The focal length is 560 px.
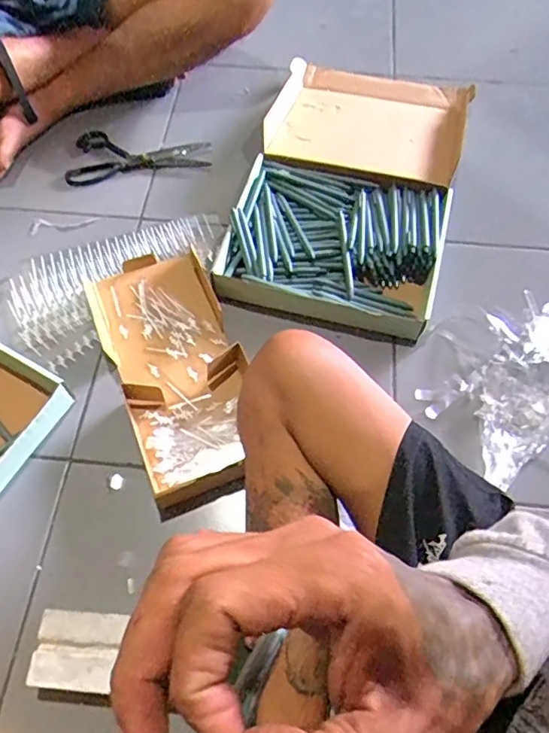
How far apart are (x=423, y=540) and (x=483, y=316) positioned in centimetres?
36.6

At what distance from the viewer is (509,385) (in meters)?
0.706

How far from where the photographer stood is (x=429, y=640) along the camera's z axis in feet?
0.591

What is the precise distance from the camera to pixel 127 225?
84.9 centimetres

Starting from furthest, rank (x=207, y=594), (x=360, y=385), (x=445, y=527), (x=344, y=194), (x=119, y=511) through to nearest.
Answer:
1. (x=344, y=194)
2. (x=119, y=511)
3. (x=360, y=385)
4. (x=445, y=527)
5. (x=207, y=594)

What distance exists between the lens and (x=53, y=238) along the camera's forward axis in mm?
837

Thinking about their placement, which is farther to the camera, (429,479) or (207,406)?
(207,406)

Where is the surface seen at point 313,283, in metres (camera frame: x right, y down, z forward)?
(0.055, -0.117, 0.782)

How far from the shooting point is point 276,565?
0.572 feet

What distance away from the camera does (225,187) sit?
0.861 metres

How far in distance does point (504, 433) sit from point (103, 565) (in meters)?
0.501

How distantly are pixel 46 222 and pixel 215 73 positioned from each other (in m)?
0.393

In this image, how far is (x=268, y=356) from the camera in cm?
55.9

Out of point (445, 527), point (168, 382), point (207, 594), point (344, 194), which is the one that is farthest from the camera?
point (344, 194)

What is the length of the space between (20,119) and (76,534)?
0.641m

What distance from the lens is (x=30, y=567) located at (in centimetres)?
63.2

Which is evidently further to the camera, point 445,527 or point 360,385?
point 360,385

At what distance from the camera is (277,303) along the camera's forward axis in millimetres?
769

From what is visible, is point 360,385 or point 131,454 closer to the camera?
point 360,385

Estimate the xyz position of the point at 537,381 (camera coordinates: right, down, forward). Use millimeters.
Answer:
(334, 20, 706)

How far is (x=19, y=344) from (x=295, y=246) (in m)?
0.407

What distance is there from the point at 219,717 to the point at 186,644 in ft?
0.074

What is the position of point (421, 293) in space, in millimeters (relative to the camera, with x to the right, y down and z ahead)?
(208, -104, 787)
